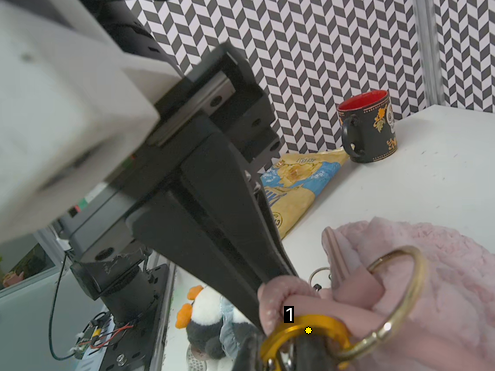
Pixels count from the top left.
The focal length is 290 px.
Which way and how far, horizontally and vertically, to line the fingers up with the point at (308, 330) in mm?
The move is 16 mm right and 10 mm up.

